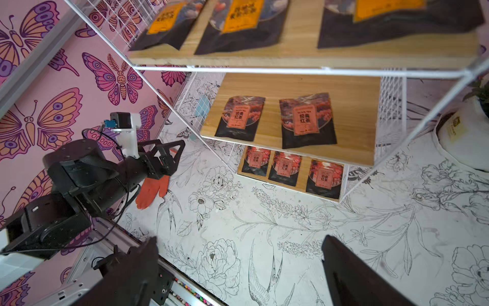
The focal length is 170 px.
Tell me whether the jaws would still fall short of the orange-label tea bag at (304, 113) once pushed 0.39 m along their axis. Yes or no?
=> no
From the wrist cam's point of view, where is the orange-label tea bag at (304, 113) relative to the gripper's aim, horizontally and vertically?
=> 0.105 m to the right; 0.012 m up
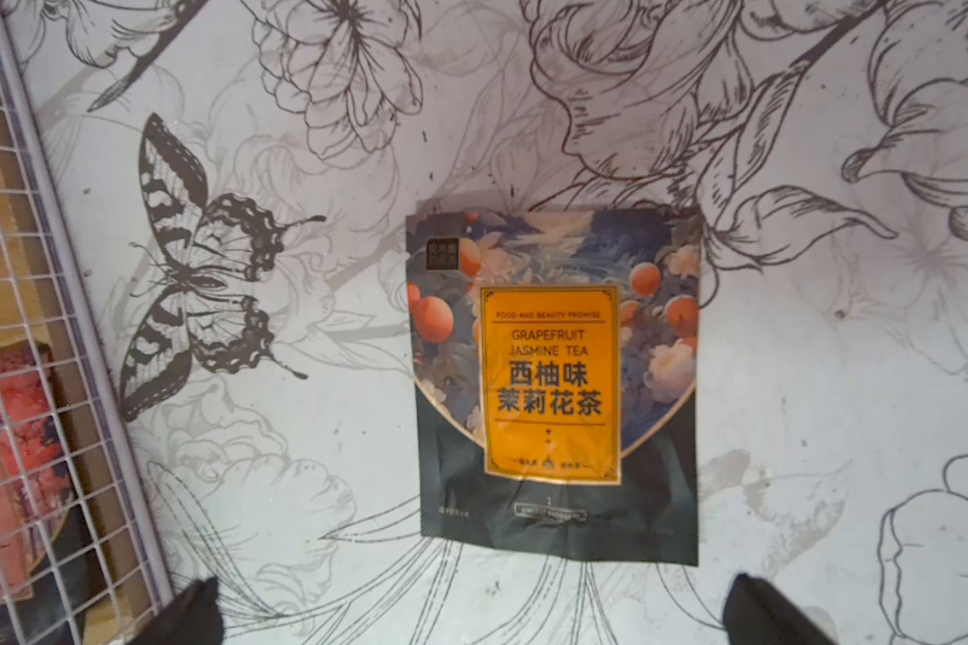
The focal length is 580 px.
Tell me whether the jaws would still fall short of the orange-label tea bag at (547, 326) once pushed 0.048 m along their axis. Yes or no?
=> yes
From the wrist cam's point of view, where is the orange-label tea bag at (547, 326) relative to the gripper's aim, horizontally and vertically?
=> 0.019 m to the right; 0.010 m up
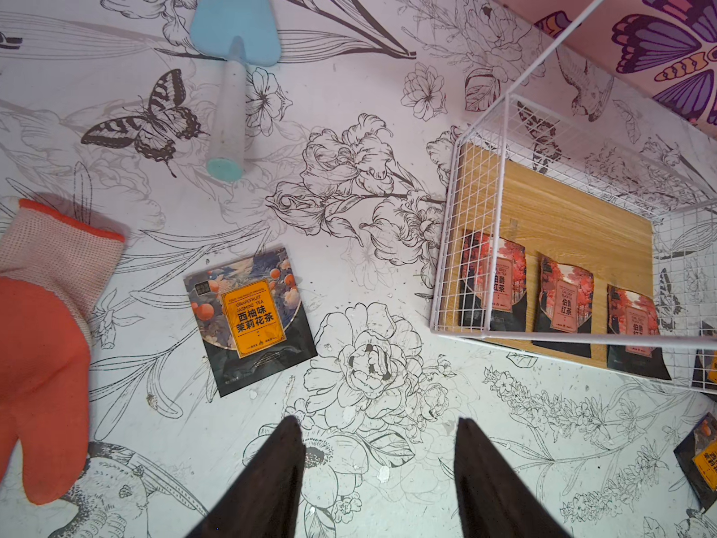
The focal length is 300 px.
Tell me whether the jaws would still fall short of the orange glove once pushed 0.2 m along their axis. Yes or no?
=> no
